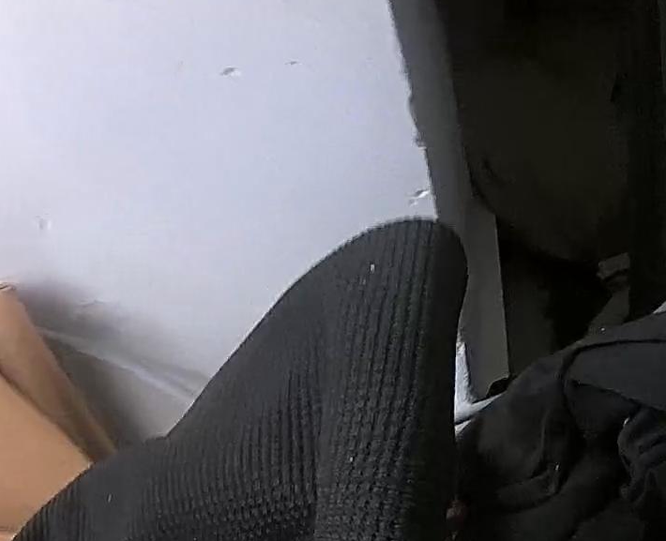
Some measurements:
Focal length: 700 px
Query: Could you check if the surface at (561, 523) is closer to the camera than 200 mm?
Result: No.
Query: For this image, determine the depth of the surface at (47, 488).
Result: Approx. 404 mm.
Query: So how far away from us is the surface at (313, 193) in this picture?
Result: Approx. 299 mm.
Query: Where along the depth axis is the surface at (253, 22), counting from the camera?
Result: Approx. 262 mm.
Query: depth of the surface at (68, 256)
Result: Approx. 335 mm.
Query: Looking at this photo, what's the depth of the surface at (507, 520)?
Result: Approx. 287 mm.
